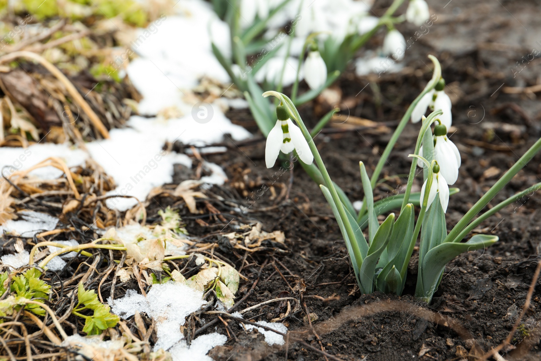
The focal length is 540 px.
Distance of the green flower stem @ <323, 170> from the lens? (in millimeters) 276
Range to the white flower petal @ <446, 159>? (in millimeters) 264
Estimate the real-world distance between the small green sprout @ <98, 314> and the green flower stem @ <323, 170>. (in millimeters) 135
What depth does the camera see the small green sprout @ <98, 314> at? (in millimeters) 271
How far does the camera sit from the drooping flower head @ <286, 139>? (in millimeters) 273
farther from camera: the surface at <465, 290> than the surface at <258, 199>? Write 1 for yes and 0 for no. 0
